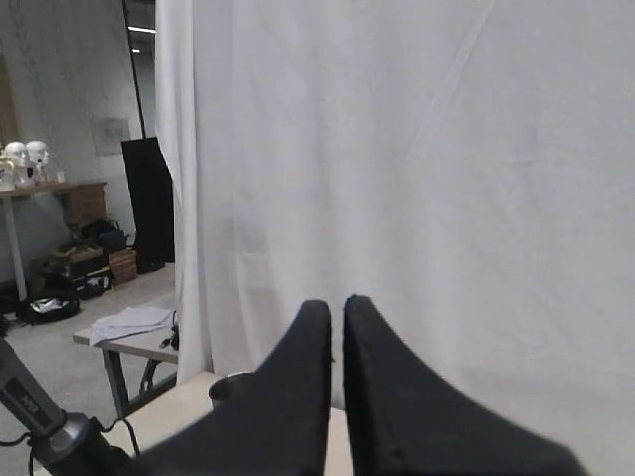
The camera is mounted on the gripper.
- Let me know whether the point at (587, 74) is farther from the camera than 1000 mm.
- No
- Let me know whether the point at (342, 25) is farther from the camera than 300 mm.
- Yes
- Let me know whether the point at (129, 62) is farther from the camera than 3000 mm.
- Yes
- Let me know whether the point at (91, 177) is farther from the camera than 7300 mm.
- No
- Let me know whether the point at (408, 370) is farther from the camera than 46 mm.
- Yes
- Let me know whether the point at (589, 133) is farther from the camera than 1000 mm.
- No
